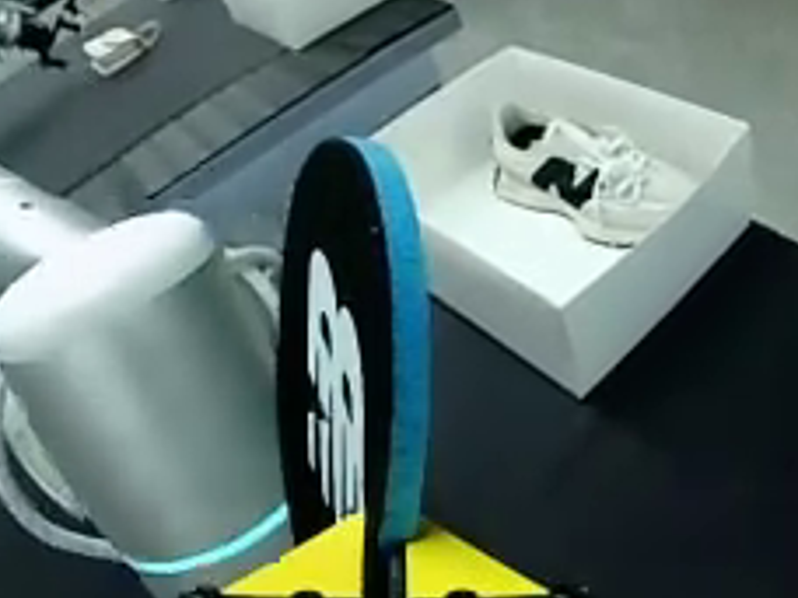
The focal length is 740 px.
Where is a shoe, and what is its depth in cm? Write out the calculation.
Position in the image: (558, 166)
Edge pixels: (564, 212), (602, 130)
Apparent span = √((602 − 564)² + (212 − 130)²) = 90 px
Real span ≈ 10.8 cm
Depth = focal length × real span ÷ apparent span = 740 × 10.8 ÷ 90 = 88.8 cm
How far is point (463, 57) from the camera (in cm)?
292.0
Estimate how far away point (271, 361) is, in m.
0.273
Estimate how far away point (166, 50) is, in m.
1.832
